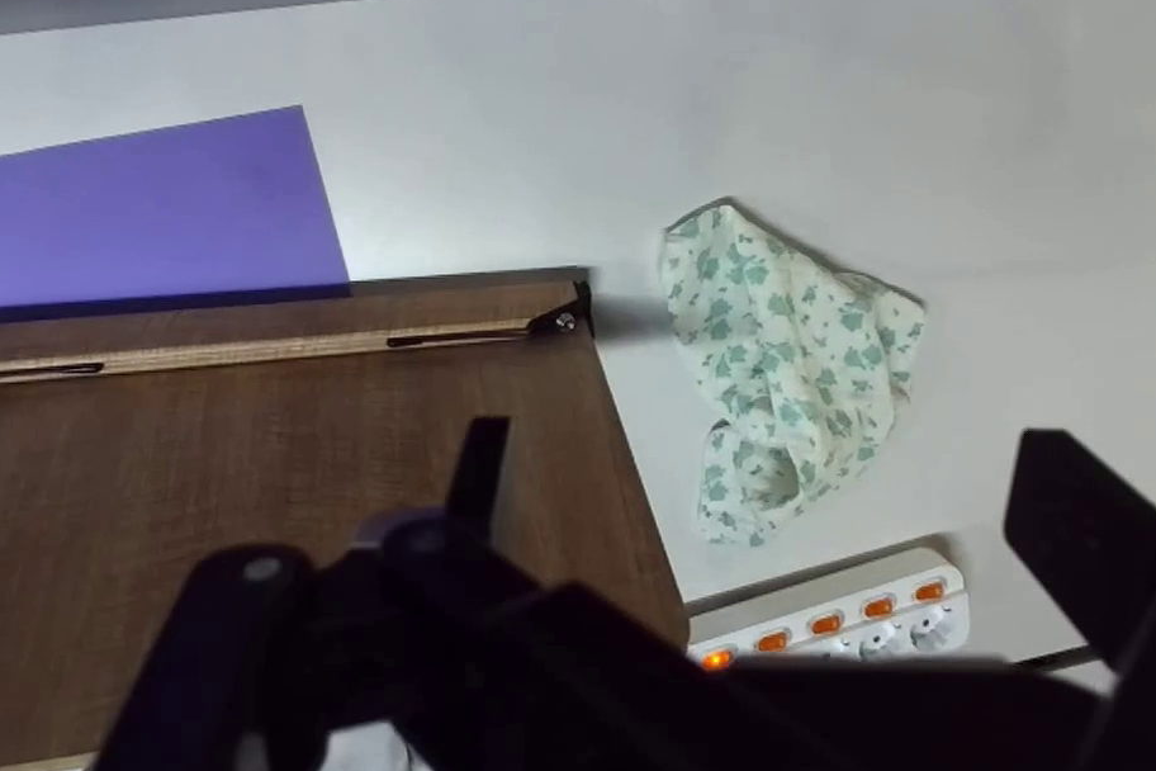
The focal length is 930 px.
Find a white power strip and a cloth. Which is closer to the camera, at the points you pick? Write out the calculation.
White power strip: at (882, 609), depth ≈ 70.1 cm
Cloth: at (797, 332), depth ≈ 60.5 cm
Compare the depths: 60.5 < 70.1
Closer to the camera: cloth
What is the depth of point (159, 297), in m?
0.551
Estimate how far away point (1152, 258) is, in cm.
69.2
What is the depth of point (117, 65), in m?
0.510
